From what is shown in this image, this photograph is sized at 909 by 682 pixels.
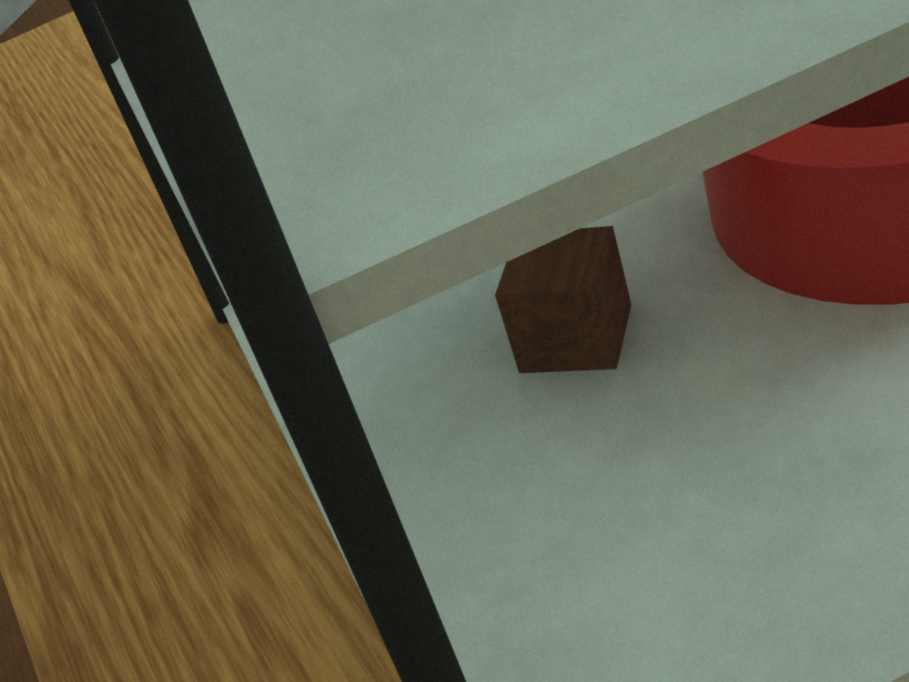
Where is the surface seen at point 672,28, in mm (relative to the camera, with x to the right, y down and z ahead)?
(37, -54, 245)

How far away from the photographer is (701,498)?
0.374 metres

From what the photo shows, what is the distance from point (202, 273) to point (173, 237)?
0.398 feet

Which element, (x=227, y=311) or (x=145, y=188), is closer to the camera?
(x=227, y=311)

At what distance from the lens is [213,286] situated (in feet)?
2.582

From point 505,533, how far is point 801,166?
0.427 feet

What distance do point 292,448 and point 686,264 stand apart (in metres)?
0.287

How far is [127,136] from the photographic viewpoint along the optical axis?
3.360 feet

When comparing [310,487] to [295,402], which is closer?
[295,402]

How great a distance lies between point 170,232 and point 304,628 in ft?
1.212

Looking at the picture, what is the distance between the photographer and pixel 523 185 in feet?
0.716

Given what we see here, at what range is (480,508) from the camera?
15.44 inches

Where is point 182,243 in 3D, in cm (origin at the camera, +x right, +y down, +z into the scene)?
(-14.7, -5.3, 77.0)

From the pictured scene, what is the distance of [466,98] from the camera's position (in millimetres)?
245

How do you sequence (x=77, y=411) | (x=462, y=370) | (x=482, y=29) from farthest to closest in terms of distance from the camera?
1. (x=77, y=411)
2. (x=462, y=370)
3. (x=482, y=29)

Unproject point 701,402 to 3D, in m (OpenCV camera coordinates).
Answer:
(0.070, 0.017, 0.402)

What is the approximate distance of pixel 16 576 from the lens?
2.230ft

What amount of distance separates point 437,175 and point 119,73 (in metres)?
0.502

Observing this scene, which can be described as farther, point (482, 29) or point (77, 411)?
point (77, 411)

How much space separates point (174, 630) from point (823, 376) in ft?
1.117

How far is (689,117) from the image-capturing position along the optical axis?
221mm

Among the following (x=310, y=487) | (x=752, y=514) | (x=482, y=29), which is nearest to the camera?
(x=482, y=29)

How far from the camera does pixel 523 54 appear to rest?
0.826 feet
